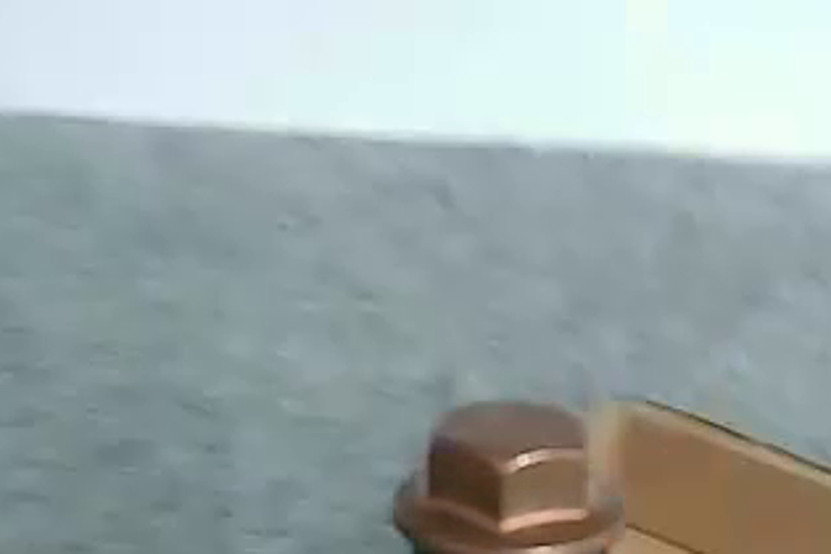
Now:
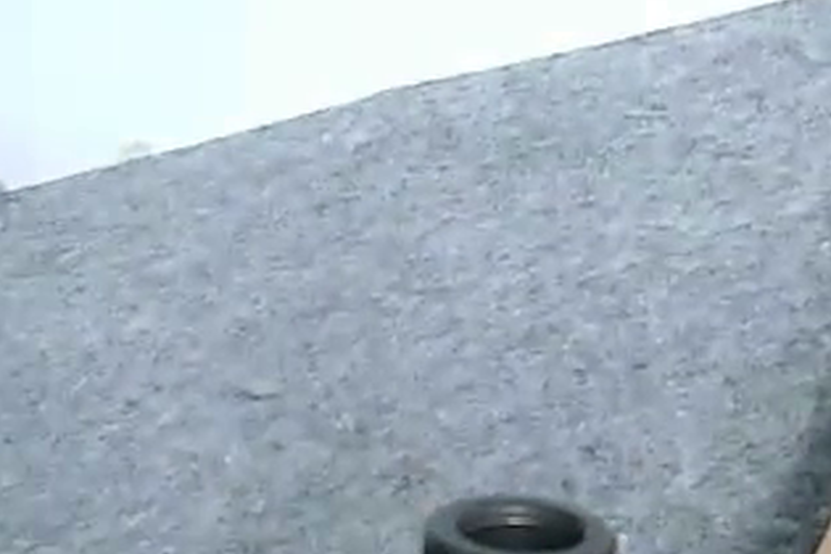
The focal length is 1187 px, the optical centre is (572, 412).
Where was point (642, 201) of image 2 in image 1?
[269, 324]
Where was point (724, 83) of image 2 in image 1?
[378, 214]
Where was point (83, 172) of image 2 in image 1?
out of view
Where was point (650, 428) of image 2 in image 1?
out of view
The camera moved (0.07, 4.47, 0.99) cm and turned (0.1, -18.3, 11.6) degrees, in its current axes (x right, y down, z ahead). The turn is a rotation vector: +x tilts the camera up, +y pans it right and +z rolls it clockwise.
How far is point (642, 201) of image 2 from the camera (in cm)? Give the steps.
Match in image 1: (269, 324)
Lens distortion: small
Corrected for the turn = (269, 324) rotated by (-0.1, 18.3, -11.6) degrees = (641, 352)
Shift in y = 352 - 201 = 151 px
Pixels from centre = 352 - 412 = -60 px
Depth = (focal length · move down - pixels from centre · move ahead) / shift = (1187 · 4.47 - (-60) · 0.99) / 151 = (5305.89 - (-59.4)) / 151 = 5365.29 / 151 = 35.5 cm
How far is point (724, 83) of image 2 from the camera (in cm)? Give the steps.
Match in image 1: (378, 214)
Lens distortion: small
Corrected for the turn = (378, 214) rotated by (-0.1, 18.3, -11.6) degrees = (722, 222)
Shift in y = 222 - 83 = 139 px
Pixels from centre = 222 - 412 = -190 px
Depth = (focal length · move down - pixels from centre · move ahead) / shift = (1187 · 4.47 - (-190) · 0.99) / 139 = (5305.89 - (-188.1)) / 139 = 5493.99 / 139 = 39.5 cm
